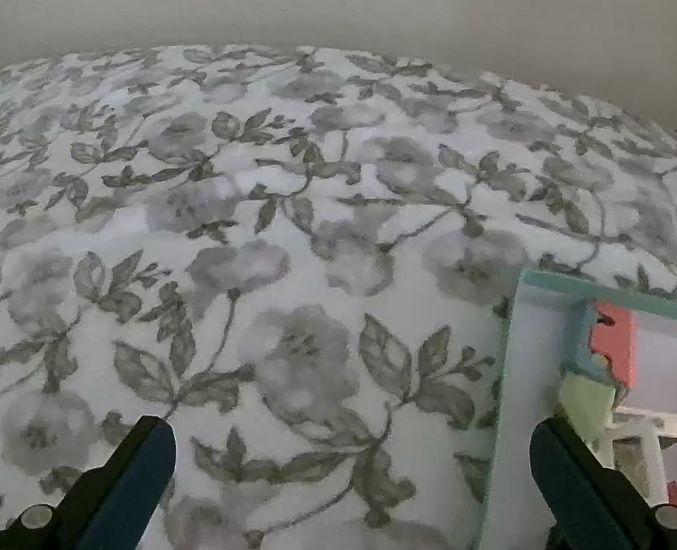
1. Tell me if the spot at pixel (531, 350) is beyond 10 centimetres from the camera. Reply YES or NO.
YES.
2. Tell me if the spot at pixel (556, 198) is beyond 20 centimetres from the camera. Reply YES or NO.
YES.
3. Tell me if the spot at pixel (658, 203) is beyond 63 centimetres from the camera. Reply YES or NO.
NO.
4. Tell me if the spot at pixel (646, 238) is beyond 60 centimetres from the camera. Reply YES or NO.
NO.
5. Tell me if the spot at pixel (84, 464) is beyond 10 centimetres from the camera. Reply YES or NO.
YES.
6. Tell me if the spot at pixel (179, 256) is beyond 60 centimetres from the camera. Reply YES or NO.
NO.
